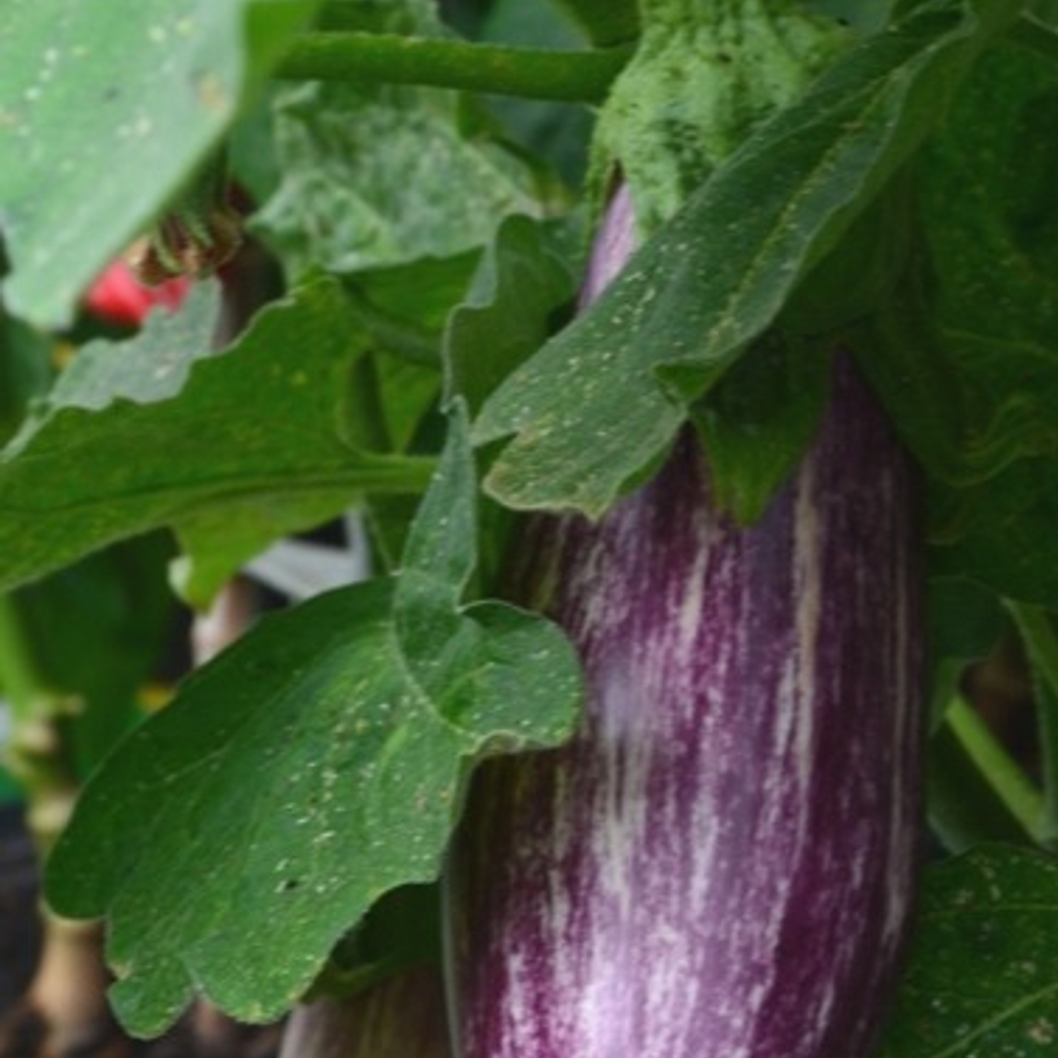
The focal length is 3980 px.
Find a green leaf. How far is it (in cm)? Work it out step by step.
Position in the image: (307, 778)
Edge pixels: (110, 963), (498, 604)
Apparent size = sqrt((498 - 110)^2 + (963 - 604)^2) = 529 px
Real size: about 8.5 cm
Depth = focal length * real size / apparent size = 3980 * 8.5 / 529 = 64.0 cm
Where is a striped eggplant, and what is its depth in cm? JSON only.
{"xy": [694, 857], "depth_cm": 60.2}
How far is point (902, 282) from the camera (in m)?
0.626
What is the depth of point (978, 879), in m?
0.688
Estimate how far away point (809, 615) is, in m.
0.613
